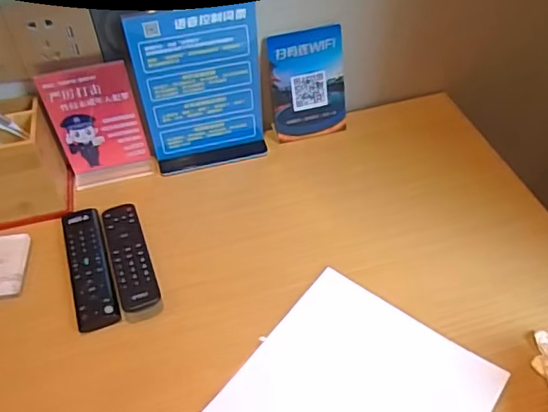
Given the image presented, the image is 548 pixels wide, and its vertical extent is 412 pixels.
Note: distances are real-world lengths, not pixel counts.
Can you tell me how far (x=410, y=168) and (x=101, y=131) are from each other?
15.43 inches

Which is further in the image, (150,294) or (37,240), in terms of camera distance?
(37,240)

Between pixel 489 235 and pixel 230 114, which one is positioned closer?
pixel 489 235

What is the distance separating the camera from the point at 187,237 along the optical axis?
64.1 cm

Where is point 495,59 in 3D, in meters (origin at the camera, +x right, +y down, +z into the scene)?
(0.328, -0.217, 0.786)

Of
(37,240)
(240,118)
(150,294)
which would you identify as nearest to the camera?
(150,294)

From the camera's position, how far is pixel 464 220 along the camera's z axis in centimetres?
62.1

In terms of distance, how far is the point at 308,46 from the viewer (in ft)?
2.21

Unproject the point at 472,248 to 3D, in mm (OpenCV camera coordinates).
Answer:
(225, 48, 602)

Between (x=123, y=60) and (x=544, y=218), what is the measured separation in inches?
20.52

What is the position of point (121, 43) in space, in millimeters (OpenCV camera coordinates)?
(-173, -183, 601)

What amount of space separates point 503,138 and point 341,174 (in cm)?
29.9

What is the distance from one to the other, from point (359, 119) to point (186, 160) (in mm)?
245

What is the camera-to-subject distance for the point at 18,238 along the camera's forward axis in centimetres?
63.0

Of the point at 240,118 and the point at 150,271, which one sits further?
the point at 240,118

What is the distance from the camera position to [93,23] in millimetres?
584

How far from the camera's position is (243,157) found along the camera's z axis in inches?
28.92

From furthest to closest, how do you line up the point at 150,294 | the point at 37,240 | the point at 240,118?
the point at 240,118
the point at 37,240
the point at 150,294

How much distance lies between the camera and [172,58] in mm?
609

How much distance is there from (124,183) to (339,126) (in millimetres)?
301

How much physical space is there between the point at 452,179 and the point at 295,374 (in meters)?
0.31

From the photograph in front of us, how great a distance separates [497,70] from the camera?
78.9cm

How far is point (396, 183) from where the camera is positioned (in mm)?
665
